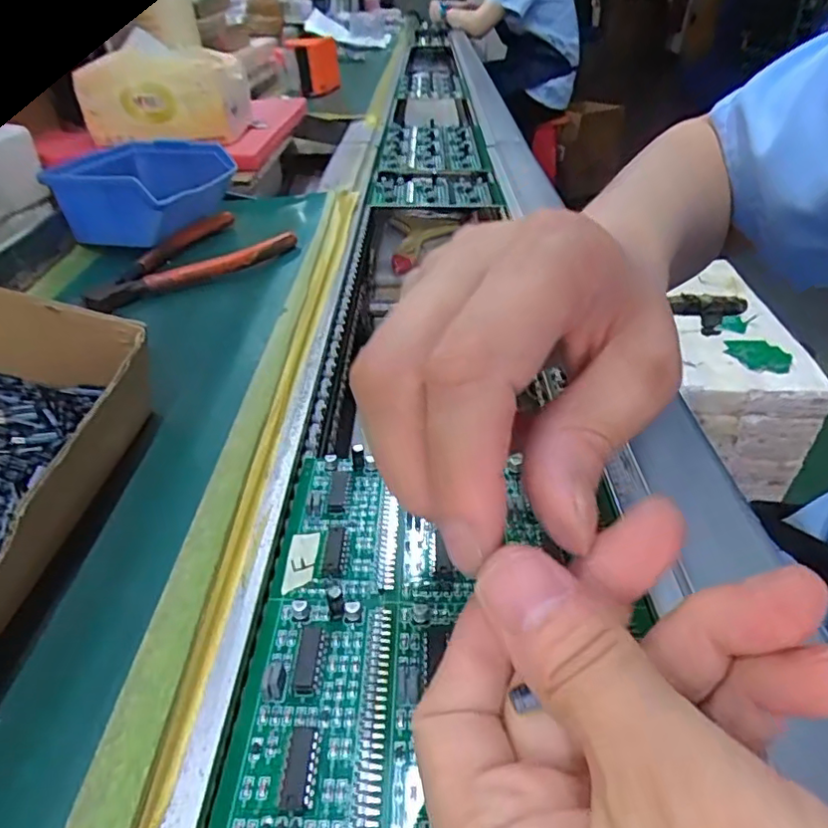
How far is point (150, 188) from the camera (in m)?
0.38
